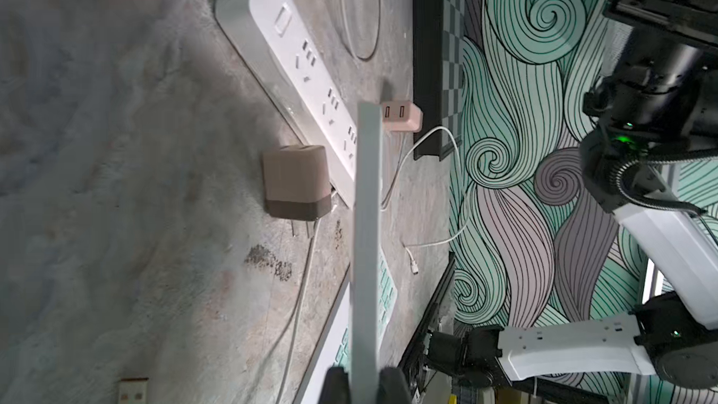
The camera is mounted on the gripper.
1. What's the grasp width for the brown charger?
4.6 cm
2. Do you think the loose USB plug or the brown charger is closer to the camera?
The loose USB plug
